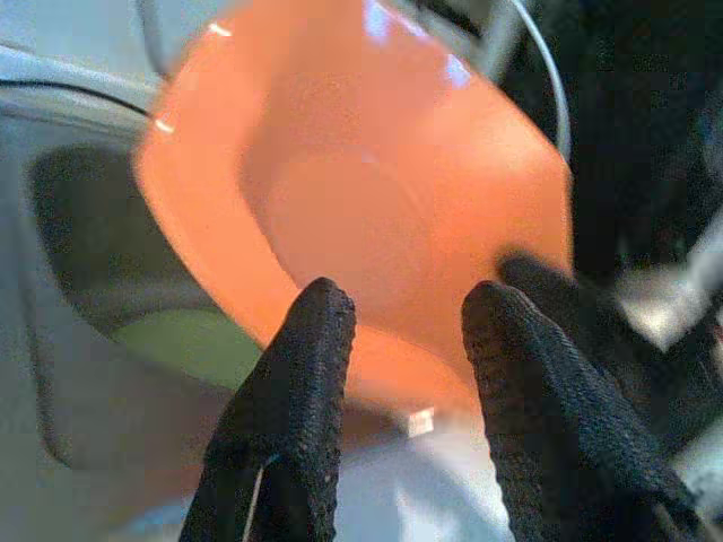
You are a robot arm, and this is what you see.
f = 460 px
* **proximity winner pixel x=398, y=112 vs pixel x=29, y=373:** pixel x=29, y=373
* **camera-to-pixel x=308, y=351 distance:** 7.0 cm
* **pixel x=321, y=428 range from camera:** 6.2 cm
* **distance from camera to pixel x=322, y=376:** 6.8 cm
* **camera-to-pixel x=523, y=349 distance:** 7.3 cm
